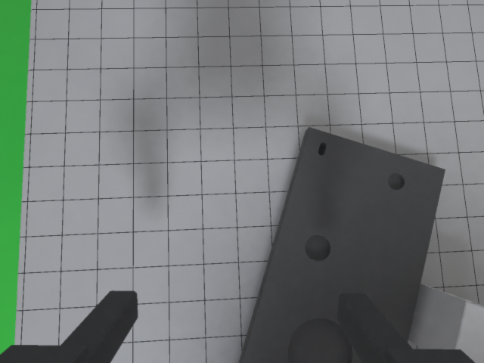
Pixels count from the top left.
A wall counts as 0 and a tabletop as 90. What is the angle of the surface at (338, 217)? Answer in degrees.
approx. 90°
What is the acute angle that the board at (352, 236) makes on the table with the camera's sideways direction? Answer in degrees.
approx. 73°
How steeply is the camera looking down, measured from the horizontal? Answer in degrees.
approx. 83°
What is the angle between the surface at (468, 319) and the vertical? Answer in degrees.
approx. 90°
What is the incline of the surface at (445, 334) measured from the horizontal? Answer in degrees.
approx. 90°
